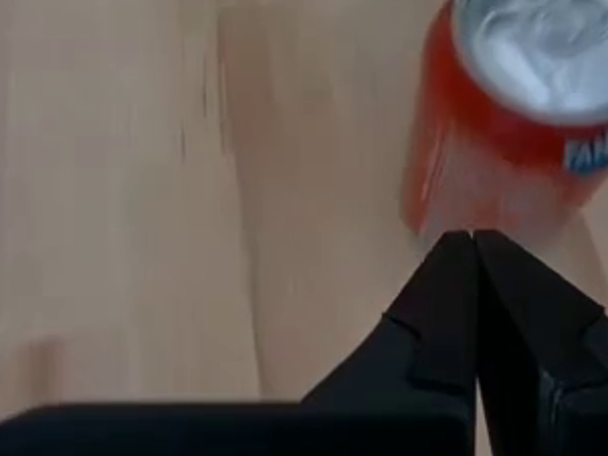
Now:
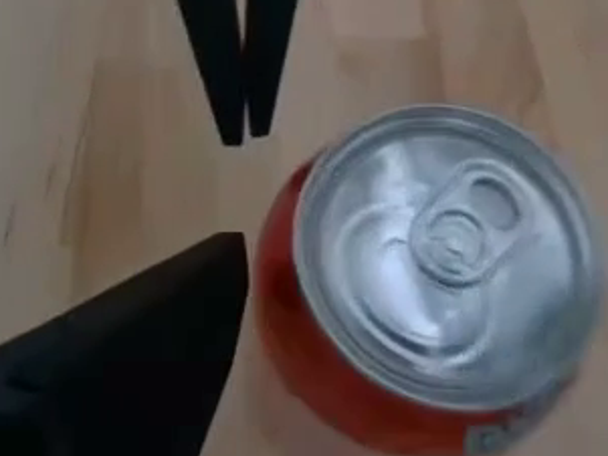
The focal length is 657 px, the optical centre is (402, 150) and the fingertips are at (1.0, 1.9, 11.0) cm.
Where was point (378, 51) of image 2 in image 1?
out of view
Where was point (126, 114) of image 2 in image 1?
[250, 46]
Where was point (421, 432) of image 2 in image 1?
[538, 163]
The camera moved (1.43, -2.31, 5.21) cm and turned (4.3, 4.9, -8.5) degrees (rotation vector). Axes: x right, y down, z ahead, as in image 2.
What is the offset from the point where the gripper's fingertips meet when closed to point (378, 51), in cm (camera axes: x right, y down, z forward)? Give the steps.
Match in image 1: out of view, so can't triangulate
Estimated depth ≈ 28.3 cm
Right of the camera = (x - centre x) × depth / focal length = (378 - 402) × 28.3 / 657 = -1.0 cm
Down from the camera = (y - centre y) × depth / focal length = (51 - 150) × 28.3 / 657 = -4.3 cm
From the fingertips = (right, down, depth) - fingertips = (-1.0, -4.3, 28.3) - (1.0, 1.9, 11.0) = (-2.0, -6.2, 17.3) cm
Between the fingers? no
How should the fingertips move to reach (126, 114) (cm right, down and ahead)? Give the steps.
Match in image 1: (250, 46)
Lens distortion: small
Without the rotation = (250, 46) rotated by (-4.3, -4.9, 8.5) degrees = (205, 68)
Parallax in x = 205 - 126 = 79 px
Pixels from centre = 205 - 402 = -197 px
Depth = (focal length × move right - pixels from centre × move ahead) / parallax = (657 × 1.43 - (-197) × 5.21) / 79 = (939.51 - (-1026.37)) / 79 = 1965.88 / 79 = 24.9 cm
Right of the camera = (x - centre x) × depth / focal length = (126 - 402) × 24.9 / 657 = -10.5 cm
Down from the camera = (y - centre y) × depth / focal length = (114 - 150) × 24.9 / 657 = -1.4 cm
From the fingertips = (right, down, depth) - fingertips = (-10.5, -1.4, 24.9) - (1.0, 1.9, 11.0) = (-11.5, -3.3, 13.9) cm
Between the fingers? no
